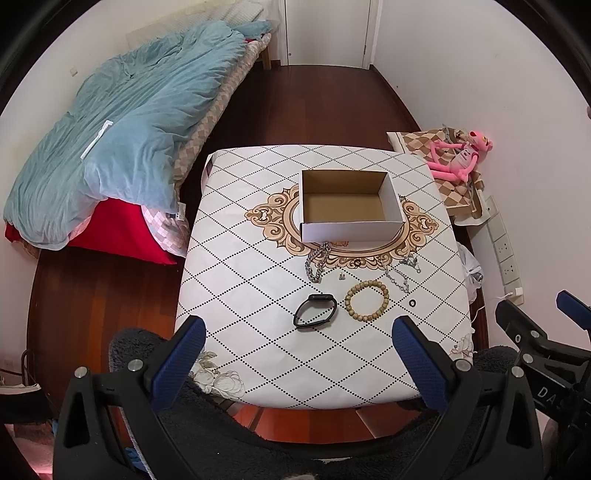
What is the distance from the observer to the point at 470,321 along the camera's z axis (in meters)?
0.35

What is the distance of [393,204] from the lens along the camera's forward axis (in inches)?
15.69

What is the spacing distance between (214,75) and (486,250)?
4.277 feet

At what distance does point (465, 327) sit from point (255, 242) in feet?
1.50

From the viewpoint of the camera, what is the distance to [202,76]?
592 millimetres

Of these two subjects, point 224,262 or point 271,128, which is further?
point 271,128

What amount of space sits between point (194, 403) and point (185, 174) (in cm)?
58.9

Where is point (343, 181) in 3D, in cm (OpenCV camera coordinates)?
(9.5, -14.2, 44.2)

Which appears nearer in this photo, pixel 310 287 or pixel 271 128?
pixel 310 287

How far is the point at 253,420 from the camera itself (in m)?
0.62

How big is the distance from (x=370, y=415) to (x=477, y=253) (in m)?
0.80

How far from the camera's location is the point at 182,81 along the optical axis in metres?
0.56

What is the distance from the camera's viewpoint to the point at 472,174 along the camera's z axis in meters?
0.72

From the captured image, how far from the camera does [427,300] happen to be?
0.37 meters

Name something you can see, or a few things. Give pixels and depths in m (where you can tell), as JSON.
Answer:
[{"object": "small black ring", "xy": [412, 304]}, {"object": "table", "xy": [259, 281], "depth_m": 0.396}, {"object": "tiny earring", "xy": [342, 276], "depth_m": 0.397}, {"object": "blue quilt", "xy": [129, 133], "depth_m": 0.380}, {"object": "silver chain", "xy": [317, 265]}, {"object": "thin silver necklace", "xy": [401, 271]}]

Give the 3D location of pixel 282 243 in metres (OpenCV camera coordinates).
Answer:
(-0.029, -0.014, 0.426)

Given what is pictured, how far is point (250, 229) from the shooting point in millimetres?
441

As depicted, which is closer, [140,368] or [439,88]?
[140,368]
